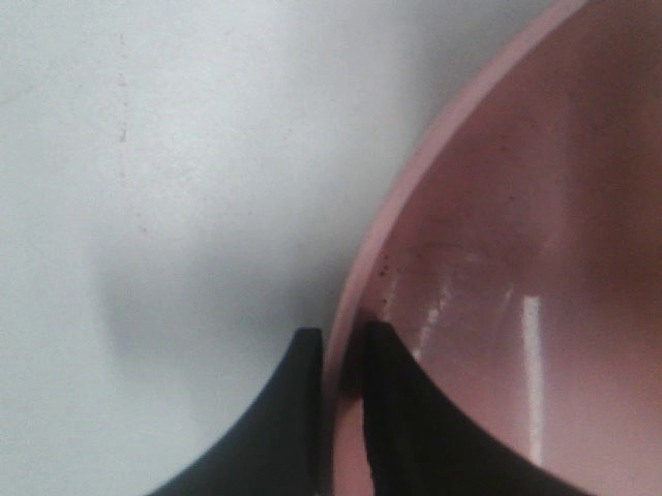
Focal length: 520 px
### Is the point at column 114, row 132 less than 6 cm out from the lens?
No

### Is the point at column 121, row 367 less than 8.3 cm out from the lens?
No

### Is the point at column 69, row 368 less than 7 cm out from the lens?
No

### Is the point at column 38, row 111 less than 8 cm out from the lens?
No

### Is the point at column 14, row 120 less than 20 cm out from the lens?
Yes

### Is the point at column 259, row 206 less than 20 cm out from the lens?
Yes

